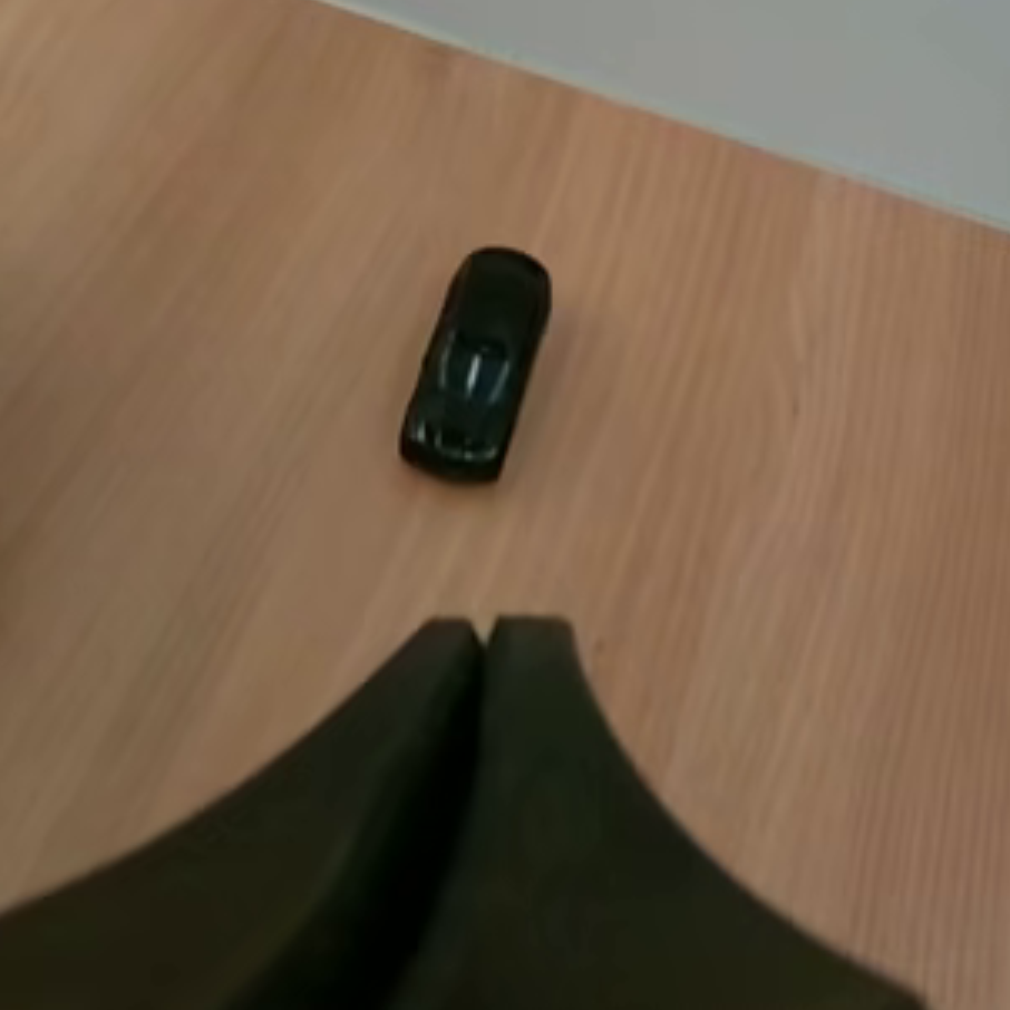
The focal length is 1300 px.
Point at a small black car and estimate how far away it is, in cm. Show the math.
Location: (486, 339)
Endpoints: (425, 348), (528, 379)
Size in the image = √((528 - 425)² + (379 - 348)²) = 108 px
Physical size ≈ 2.8 cm
Distance from the camera = focal length · physical size / size in the image = 1300 · 2.8 / 108 = 33.7 cm
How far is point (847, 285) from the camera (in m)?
0.400
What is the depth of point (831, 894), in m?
0.288
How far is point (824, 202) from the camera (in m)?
0.419
